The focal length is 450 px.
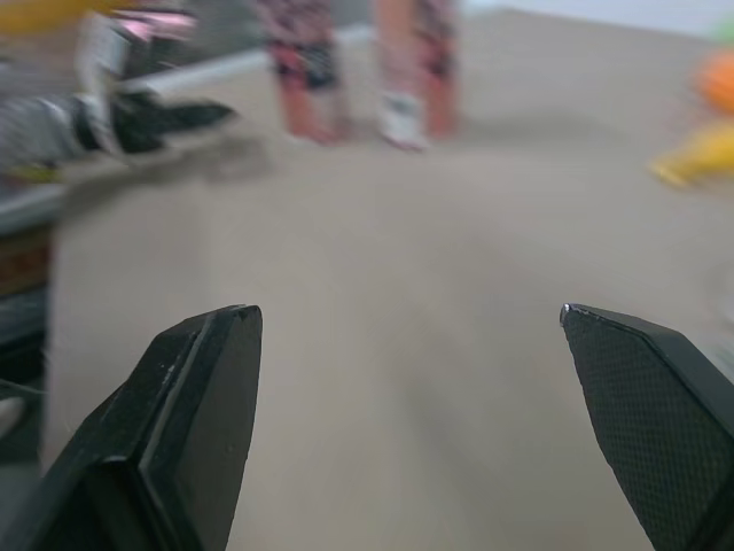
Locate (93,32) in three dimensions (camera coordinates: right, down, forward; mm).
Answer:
(-237, -209, 381)

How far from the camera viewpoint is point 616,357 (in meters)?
0.080

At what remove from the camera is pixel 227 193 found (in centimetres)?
40.7

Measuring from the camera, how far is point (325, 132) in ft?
1.445

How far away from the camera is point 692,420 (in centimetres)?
6.1

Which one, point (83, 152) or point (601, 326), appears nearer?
point (601, 326)

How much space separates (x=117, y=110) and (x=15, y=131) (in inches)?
3.60

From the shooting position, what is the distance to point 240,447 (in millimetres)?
78

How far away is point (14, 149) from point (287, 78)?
258 mm

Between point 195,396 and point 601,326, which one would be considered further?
point 601,326

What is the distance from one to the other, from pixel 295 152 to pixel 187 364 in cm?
41.3

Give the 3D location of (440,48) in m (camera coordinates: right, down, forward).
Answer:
(0.059, -0.186, 0.365)

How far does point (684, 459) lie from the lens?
6.3 centimetres

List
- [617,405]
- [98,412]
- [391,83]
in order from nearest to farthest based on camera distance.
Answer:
[98,412] → [617,405] → [391,83]

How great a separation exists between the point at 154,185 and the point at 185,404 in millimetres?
434

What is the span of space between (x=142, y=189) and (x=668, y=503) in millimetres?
467

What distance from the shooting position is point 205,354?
0.069m

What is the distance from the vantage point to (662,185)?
329mm

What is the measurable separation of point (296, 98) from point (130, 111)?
151 millimetres

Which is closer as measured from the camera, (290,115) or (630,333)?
(630,333)

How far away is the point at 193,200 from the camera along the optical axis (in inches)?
15.96

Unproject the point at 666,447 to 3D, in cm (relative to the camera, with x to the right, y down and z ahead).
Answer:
(4.5, 2.6, 6.6)

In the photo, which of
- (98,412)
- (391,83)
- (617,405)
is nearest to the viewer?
(98,412)
